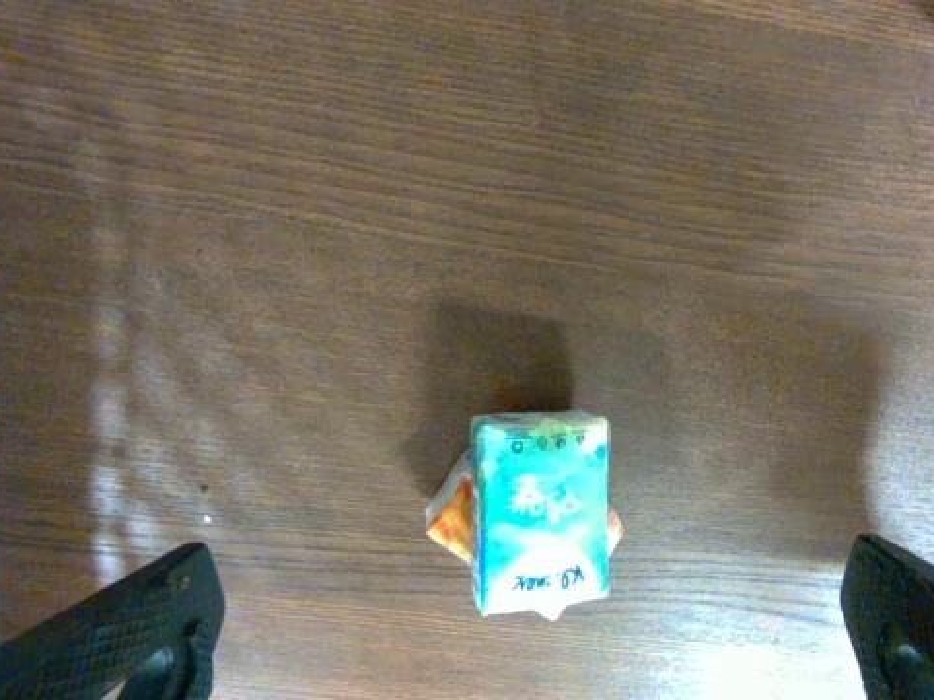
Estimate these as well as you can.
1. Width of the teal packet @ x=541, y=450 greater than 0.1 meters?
no
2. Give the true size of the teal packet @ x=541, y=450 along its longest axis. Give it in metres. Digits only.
0.080
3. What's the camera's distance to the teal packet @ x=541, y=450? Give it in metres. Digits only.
0.238
